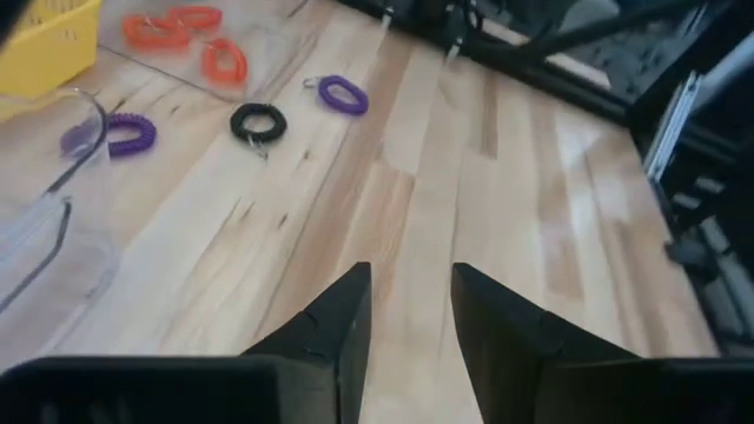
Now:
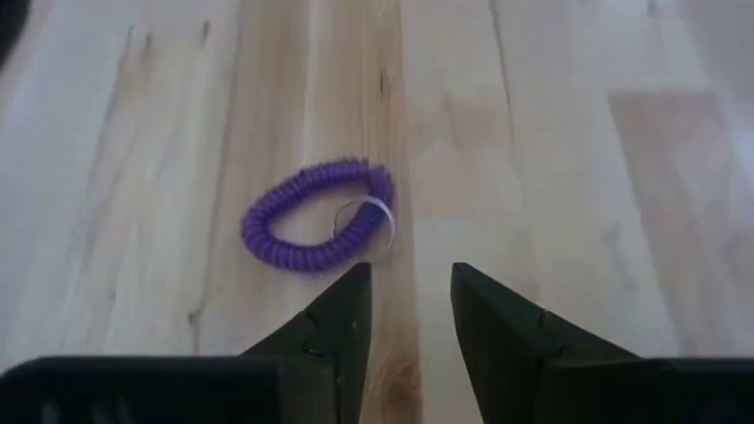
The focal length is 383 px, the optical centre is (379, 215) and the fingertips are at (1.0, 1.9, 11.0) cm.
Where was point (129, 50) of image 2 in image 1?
[232, 213]
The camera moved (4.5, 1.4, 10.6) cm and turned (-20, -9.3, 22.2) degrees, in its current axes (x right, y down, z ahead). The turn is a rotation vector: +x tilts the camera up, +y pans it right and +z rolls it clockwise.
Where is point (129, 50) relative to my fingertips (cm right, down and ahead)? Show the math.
Same point in image 1: (232, 213)
Lens distortion: small
With the camera's turn undone = (232, 213) rotated by (20, 9.3, -22.2) degrees = (279, 125)
Disparity in x = 279 − 129 = 150 px
Pixels from centre = 279 − 379 = -100 px
Depth = (focal length × move right − pixels from centre × move ahead) / disparity = (383 × 4.5 − (-100) × 10.6) / 150 = (1723.5 − (-1060)) / 150 = 2783.5 / 150 = 18.6 cm
Right of the camera ≈ -12.4 cm
Down from the camera ≈ -8.1 cm
From the fingertips = (right, down, depth) − fingertips = (-12.4, -8.1, 18.6) − (1.0, 1.9, 11.0) = (-13.4, -10.0, 7.6) cm
If I closed now, would that point be between the fingertips? no
